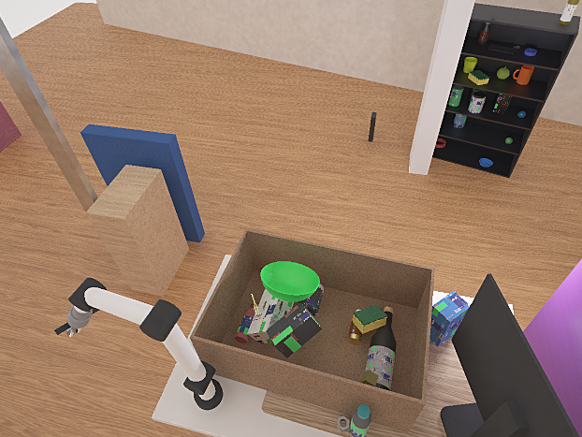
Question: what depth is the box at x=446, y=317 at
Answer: 111.5 centimetres

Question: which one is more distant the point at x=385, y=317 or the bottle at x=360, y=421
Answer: the point at x=385, y=317

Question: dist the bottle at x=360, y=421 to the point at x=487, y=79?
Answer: 219.8 centimetres

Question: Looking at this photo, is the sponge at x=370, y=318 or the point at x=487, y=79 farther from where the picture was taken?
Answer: the point at x=487, y=79

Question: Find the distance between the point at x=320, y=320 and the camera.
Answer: 129.3 centimetres

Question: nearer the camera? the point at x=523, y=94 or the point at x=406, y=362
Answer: the point at x=406, y=362

